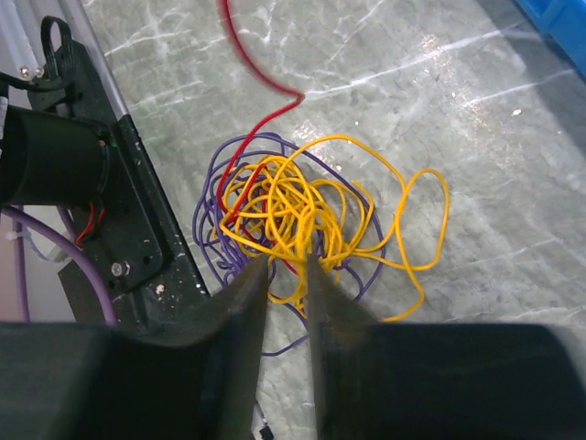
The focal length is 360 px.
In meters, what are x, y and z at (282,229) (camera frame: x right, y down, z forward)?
(-0.009, 0.006, 0.182)

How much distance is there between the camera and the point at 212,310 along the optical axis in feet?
0.29

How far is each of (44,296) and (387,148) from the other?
1.003 ft

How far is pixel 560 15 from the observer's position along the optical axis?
0.13m

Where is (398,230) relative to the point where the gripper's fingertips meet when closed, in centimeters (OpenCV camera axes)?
(5.7, -1.2, 3.9)

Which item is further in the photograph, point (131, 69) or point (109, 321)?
point (131, 69)

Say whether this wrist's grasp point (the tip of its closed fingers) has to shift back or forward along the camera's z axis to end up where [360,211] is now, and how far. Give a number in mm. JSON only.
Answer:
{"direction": "forward", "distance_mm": 48}

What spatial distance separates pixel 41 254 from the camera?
0.999 ft

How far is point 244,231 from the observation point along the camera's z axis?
0.20 m

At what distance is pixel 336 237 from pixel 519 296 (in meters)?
0.09

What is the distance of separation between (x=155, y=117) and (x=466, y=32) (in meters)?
0.20

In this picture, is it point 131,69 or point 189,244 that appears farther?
point 131,69

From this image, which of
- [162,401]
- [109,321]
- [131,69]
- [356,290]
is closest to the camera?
[162,401]

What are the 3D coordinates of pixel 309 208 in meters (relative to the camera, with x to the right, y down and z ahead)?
(0.004, -0.005, 0.173)

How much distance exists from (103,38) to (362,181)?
0.781ft

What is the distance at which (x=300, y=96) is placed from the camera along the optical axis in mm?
212

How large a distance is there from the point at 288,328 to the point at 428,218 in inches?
4.05

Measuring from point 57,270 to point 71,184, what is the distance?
0.10 m

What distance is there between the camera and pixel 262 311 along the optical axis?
0.482ft

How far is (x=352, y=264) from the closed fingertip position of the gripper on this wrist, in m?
0.06

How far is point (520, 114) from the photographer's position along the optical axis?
0.17 m

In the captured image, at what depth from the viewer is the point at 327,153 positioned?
8.08 inches

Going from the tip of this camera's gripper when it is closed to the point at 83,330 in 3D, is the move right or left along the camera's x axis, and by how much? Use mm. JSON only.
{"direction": "left", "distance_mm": 16}

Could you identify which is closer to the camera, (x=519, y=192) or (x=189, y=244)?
(x=519, y=192)

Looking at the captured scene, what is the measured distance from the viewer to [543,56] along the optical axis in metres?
0.16

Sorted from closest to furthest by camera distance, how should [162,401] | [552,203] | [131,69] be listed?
[162,401] < [552,203] < [131,69]

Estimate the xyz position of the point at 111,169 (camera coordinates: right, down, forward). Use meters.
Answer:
(-0.135, -0.035, 0.255)
